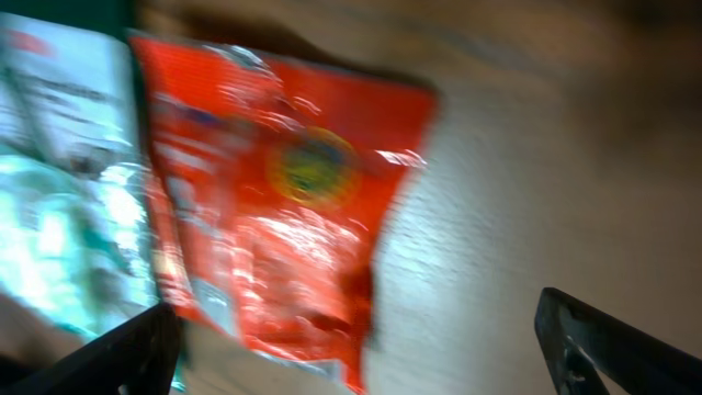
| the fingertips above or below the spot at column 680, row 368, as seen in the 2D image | Above. |
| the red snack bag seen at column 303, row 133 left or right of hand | Left. |
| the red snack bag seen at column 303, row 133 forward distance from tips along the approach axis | 5.4 cm. |
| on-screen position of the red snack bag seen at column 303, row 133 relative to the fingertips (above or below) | Above. |
